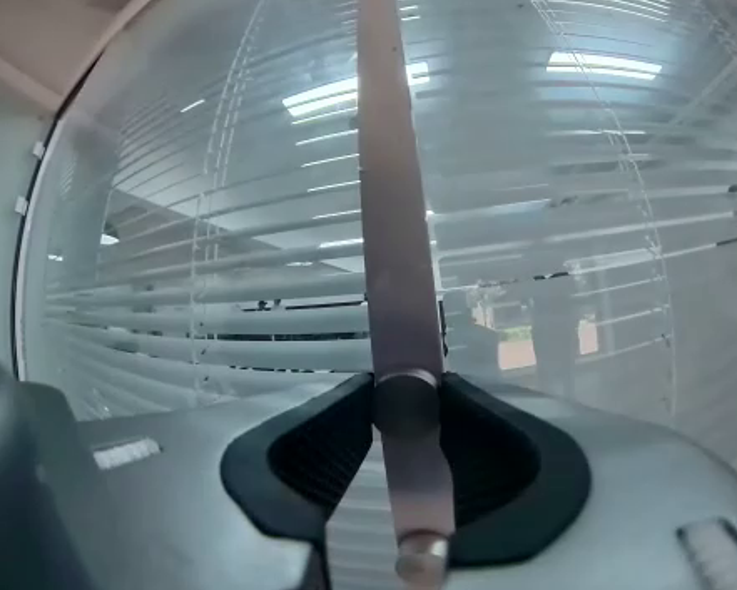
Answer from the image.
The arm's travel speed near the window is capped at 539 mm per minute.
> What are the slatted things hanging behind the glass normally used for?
Controlling light and privacy
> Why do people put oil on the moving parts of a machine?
Oil reduces friction and wear between the parts.
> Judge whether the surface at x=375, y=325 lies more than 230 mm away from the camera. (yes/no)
No.
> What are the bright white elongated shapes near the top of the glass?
Reflections of ceiling lights
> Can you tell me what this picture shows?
A wide-angle view past a dark gripper-like part toward a glass pane with slatted blinds, a vertical strip down the middle and bright reflections of lights.
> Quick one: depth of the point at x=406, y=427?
Around 107 mm.
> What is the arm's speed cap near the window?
539 mm per minute
